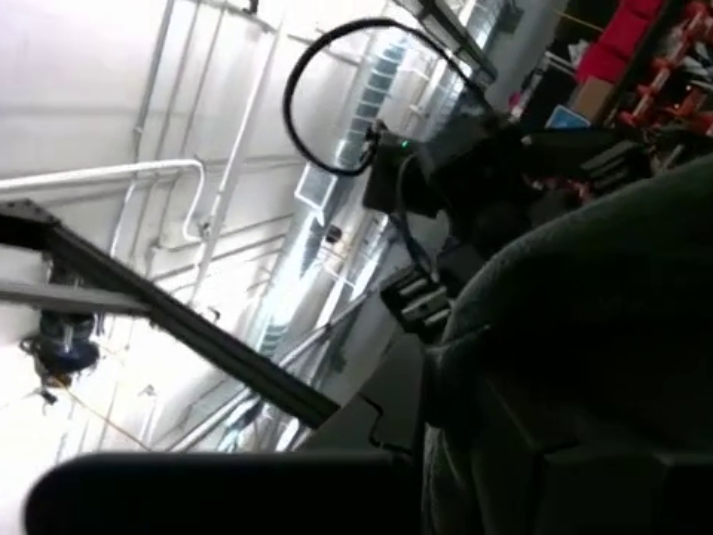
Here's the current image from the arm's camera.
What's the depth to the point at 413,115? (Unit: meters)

4.725 m

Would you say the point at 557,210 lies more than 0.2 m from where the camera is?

Yes

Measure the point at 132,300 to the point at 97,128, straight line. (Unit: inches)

83.8 in

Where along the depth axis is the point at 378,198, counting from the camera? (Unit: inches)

14.4 in

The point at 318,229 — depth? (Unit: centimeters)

447.6 cm

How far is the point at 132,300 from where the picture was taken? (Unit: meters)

0.613 m

